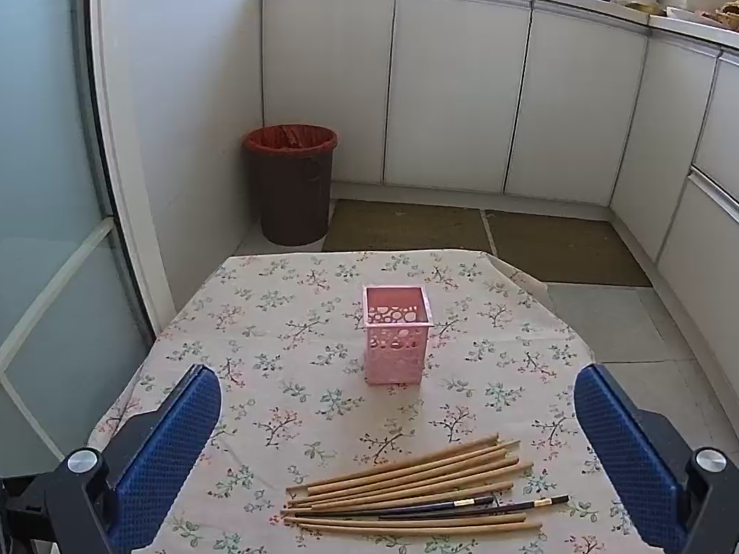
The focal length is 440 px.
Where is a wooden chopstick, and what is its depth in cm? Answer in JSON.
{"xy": [489, 440], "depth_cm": 46.0}
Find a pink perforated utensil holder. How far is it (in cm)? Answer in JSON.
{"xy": [390, 330], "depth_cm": 48.2}
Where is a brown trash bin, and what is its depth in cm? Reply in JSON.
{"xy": [291, 157], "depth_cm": 109.7}
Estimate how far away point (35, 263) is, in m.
0.33
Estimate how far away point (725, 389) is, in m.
0.78
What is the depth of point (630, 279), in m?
1.23
